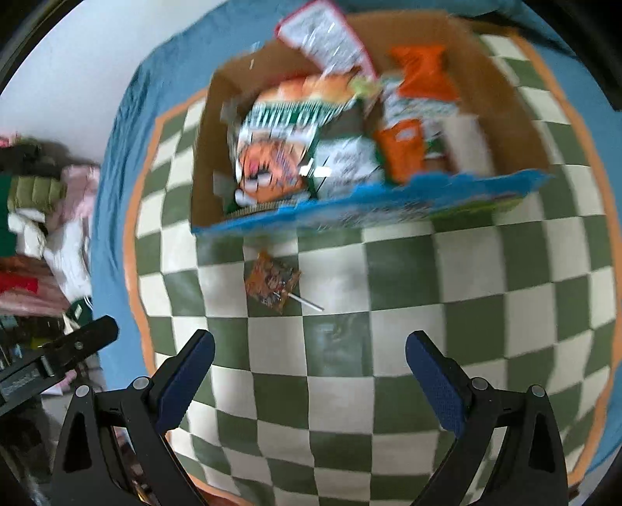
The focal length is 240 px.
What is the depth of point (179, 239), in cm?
34.2
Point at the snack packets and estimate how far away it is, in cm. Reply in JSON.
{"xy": [311, 129], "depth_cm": 21.5}
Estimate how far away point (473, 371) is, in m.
0.200
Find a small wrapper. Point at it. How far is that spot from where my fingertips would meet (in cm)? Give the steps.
Where the fingertips would meet: pixel (311, 331), depth: about 12.9 cm
Small wrapper: pixel (272, 286), depth: about 29.5 cm
Ahead = object depth - fingertip depth = 29.5 - 12.9 = 16.6 cm
Right of the fingertips: about -4.7 cm
Down from the fingertips: about -0.9 cm
Straight-line distance = sqrt(ahead^2 + right^2 + down^2) = sqrt(16.6^2 + (-4.7)^2 + (-0.9)^2) = 17.3 cm
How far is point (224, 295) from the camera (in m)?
0.318
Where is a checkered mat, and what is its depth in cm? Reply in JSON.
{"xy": [389, 311], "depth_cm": 24.4}
